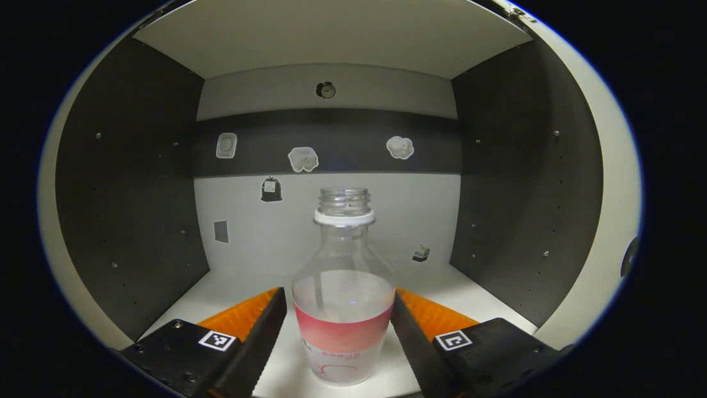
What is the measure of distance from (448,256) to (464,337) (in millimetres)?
336

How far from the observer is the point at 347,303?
0.087 m

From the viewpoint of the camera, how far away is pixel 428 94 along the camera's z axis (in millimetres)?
308

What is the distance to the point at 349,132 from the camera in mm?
301

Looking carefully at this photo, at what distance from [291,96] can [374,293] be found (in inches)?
12.80

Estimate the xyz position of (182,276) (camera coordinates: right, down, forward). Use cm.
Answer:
(-26.3, 13.8, 21.0)

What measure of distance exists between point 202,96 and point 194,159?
0.141 meters

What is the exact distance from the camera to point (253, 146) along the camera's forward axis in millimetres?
286

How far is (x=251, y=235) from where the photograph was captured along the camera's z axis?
31.1 centimetres

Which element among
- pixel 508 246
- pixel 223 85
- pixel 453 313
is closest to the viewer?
pixel 453 313

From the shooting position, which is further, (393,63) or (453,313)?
(393,63)

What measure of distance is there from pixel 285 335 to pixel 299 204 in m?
0.217

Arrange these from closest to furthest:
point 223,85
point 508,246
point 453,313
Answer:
point 453,313, point 508,246, point 223,85

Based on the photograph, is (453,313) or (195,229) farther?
(195,229)

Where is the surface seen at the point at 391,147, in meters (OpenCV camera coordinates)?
(0.061, -0.092, 0.312)

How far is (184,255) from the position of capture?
0.230 metres

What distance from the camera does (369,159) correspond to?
0.312 m

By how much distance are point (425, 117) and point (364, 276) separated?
1.047 ft

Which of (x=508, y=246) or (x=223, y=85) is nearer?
(x=508, y=246)

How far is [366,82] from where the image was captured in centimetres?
29.2

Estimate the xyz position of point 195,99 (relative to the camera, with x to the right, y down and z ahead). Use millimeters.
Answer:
(-279, -208, 243)

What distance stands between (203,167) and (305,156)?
0.186 meters

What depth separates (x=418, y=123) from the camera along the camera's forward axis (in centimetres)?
31.1
